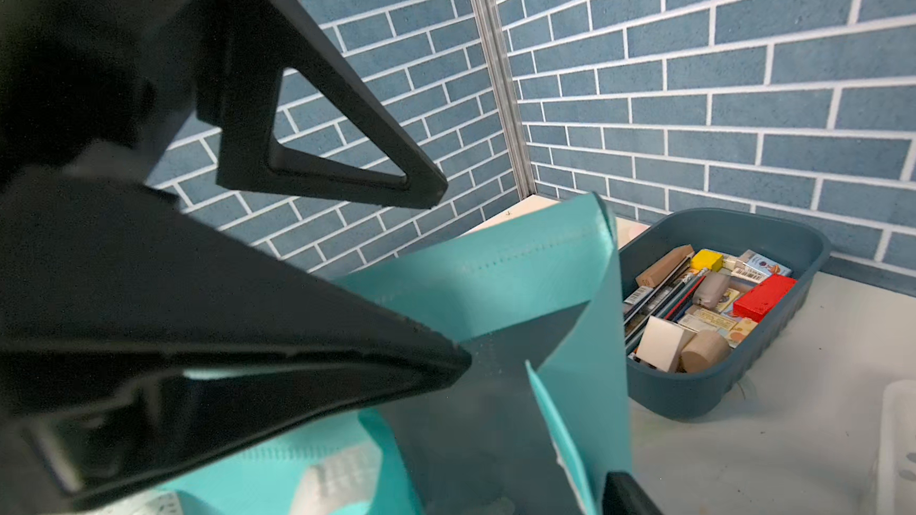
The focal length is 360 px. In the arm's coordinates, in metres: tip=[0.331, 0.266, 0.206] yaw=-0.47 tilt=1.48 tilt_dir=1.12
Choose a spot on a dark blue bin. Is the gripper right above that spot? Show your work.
Dark blue bin: pixel (681, 396)
Going straight down, the gripper lands: below the picture
Error right in the picture ≈ 0.105 m
Error up in the picture ≈ 0.141 m
Picture right, in the arm's axes = (cos(yaw), sin(yaw)) = (cos(-0.47), sin(-0.47)) = (0.892, -0.453)
Picture up, in the arm's axes = (-sin(yaw), cos(yaw)) = (0.453, 0.892)
Move = error right × picture right + error up × picture up = 0.105 × (0.892, -0.453) + 0.141 × (0.453, 0.892) = (0.158, 0.078) m
New position = tip + move = (0.331, 0.266) + (0.158, 0.078) = (0.489, 0.344) m
Distance to move = √(0.158² + 0.078²) = 0.176 m
Lined up (within 0.02 m)? 0.176 ≥ 0.02, so no
